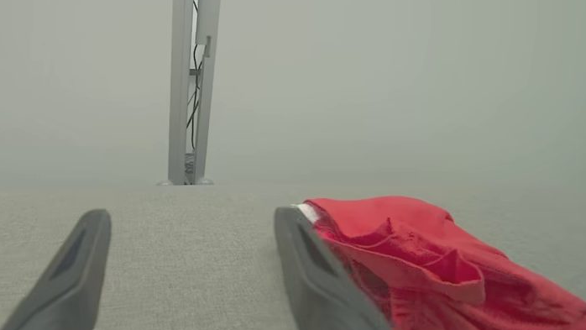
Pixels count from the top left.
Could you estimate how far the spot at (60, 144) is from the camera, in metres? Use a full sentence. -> The spot at (60, 144) appears at a camera distance of 0.66 metres.
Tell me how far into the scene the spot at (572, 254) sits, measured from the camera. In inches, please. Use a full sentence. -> The spot at (572, 254) appears at a camera distance of 18 inches.
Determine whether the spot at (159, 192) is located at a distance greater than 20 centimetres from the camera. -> yes
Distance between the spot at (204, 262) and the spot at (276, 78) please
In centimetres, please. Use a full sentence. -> distance from the spot at (204, 262) to the spot at (276, 78) is roughly 49 centimetres
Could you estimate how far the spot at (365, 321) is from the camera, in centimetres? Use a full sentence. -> Looking through the camera, the spot at (365, 321) is about 7 centimetres away.
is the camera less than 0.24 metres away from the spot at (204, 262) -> no
